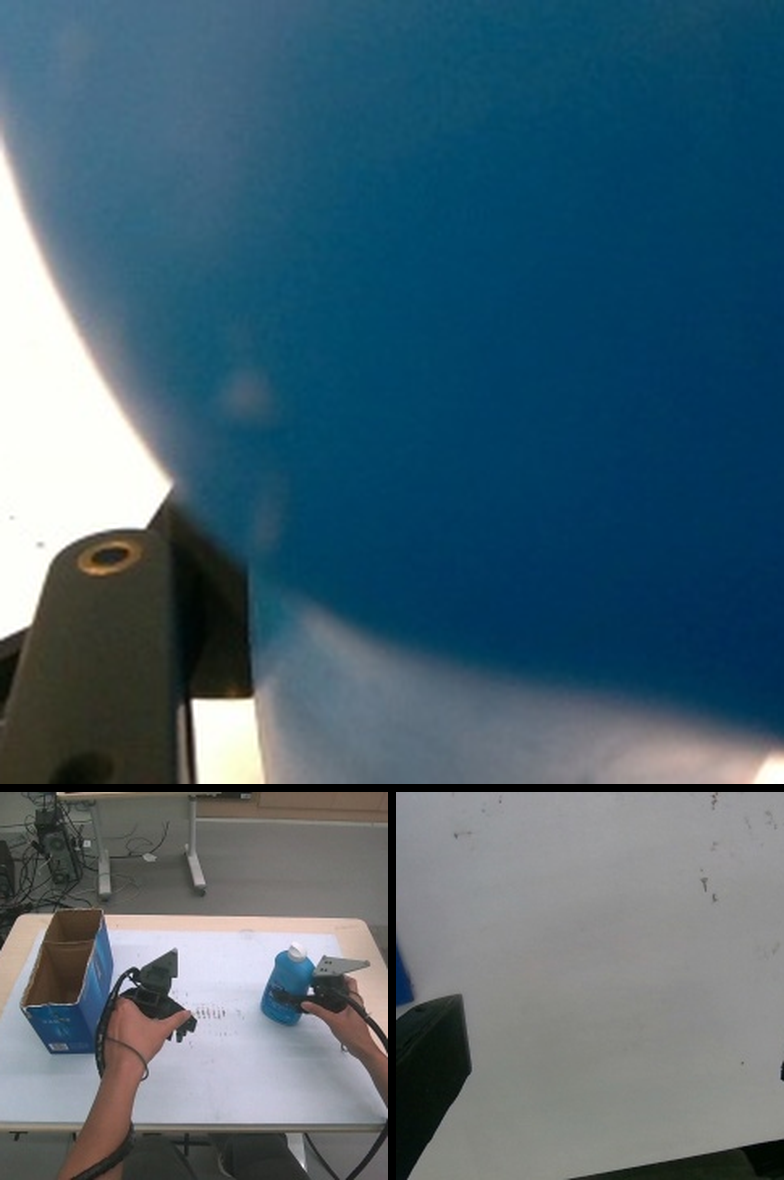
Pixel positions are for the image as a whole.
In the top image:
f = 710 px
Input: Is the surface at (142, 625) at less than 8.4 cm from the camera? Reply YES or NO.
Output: YES
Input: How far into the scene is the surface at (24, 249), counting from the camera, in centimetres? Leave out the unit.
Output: 27.9
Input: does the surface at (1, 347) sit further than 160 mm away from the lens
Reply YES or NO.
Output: YES
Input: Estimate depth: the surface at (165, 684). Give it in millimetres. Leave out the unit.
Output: 57
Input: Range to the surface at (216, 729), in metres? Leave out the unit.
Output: 0.149
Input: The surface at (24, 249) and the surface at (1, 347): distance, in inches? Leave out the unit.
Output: 2.4
